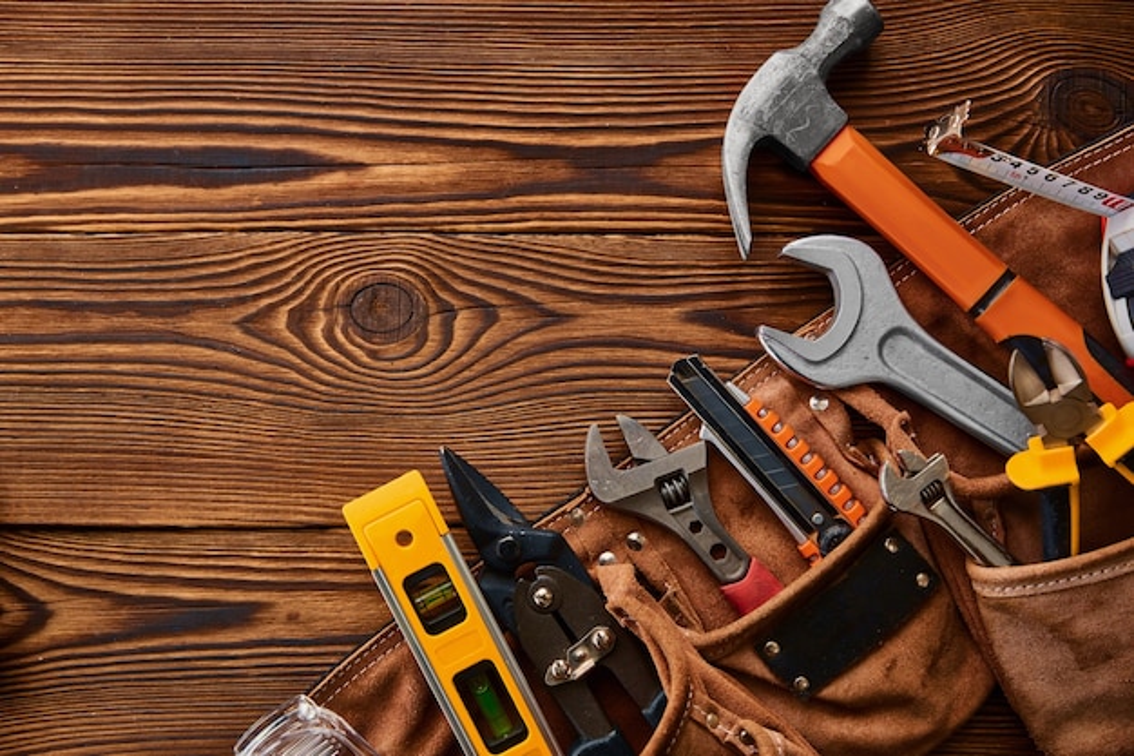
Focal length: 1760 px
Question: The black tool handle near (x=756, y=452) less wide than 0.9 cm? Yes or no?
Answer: no

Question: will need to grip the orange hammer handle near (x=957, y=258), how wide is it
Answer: about 3.1 cm

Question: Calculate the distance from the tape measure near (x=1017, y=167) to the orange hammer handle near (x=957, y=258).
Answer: about 5.5 cm

